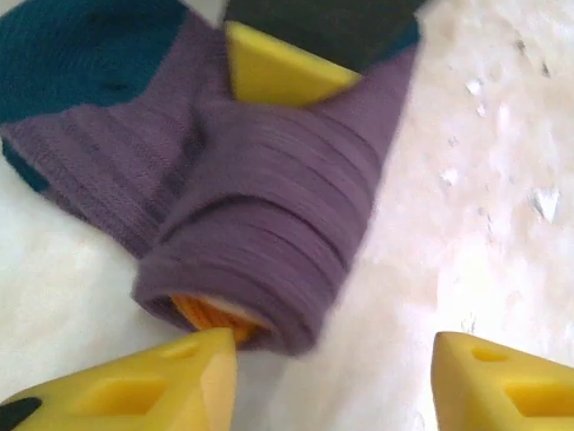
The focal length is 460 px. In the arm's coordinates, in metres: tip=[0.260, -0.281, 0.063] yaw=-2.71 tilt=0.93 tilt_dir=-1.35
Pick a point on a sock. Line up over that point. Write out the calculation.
Sock: at (240, 204)
Where the gripper would land: (288, 371)
Error right in the picture ≈ -0.022 m
Error up in the picture ≈ 0.032 m
Picture right, in the arm's axes = (cos(yaw), sin(yaw)) = (cos(-2.71), sin(-2.71)) = (-0.908, -0.418)
Picture up, in the arm's axes = (-sin(yaw), cos(yaw)) = (0.418, -0.908)
Move = error right × picture right + error up × picture up = -0.022 × (-0.908, -0.418) + 0.032 × (0.418, -0.908) = (0.033, -0.020) m
Target = tip + move = (0.260, -0.281) + (0.033, -0.020) = (0.293, -0.301) m
Distance to move = √(0.033² + (-0.020)²) = 0.039 m
Lined up before the move (within 0.02 m)? 0.039 ≥ 0.02, so no
